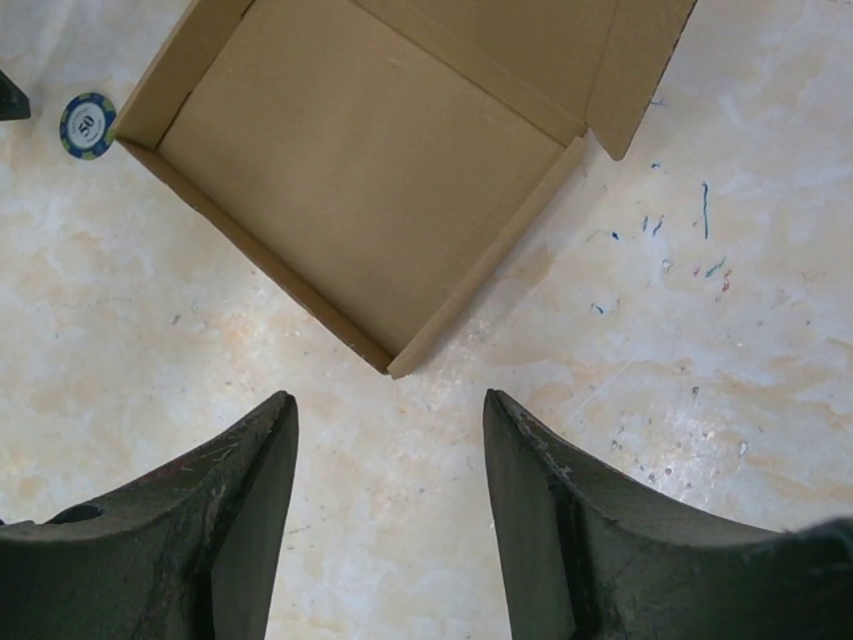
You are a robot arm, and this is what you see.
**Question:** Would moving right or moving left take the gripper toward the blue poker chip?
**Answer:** Left

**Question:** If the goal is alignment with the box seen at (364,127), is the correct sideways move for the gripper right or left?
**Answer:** Left

